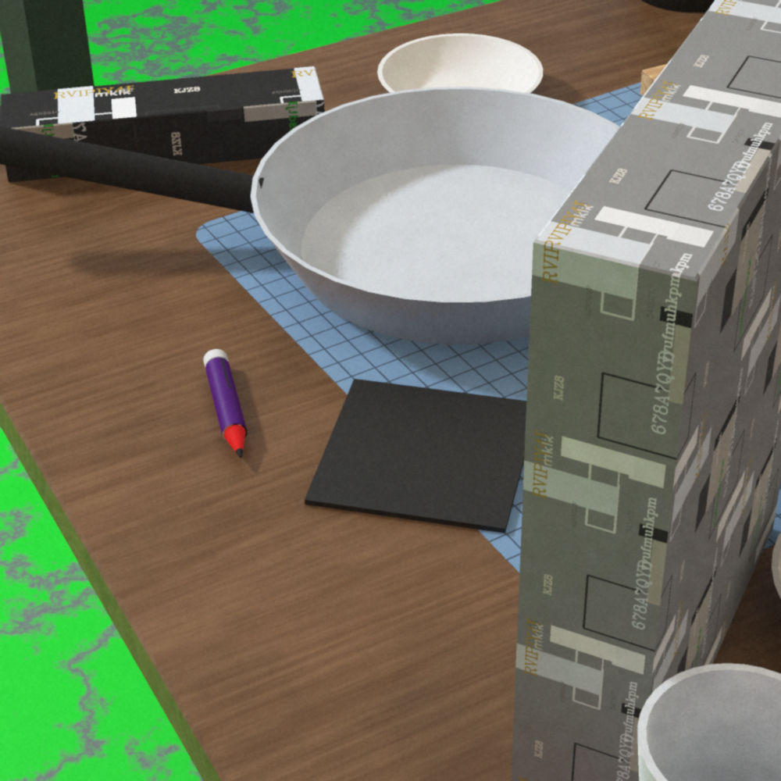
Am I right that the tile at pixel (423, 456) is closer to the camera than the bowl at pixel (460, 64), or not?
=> yes
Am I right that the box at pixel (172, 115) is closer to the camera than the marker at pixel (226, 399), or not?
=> no
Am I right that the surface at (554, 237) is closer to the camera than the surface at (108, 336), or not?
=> yes
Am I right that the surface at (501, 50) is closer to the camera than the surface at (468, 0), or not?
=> yes
